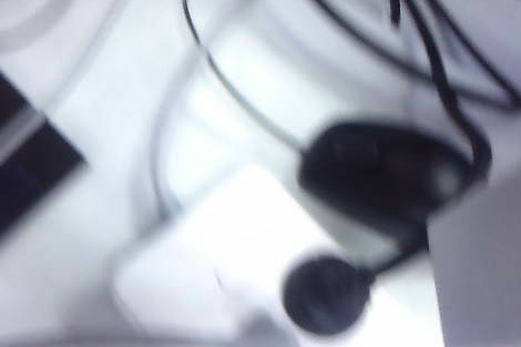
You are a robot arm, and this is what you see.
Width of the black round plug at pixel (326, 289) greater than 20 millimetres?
Yes
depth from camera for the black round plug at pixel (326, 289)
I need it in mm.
210
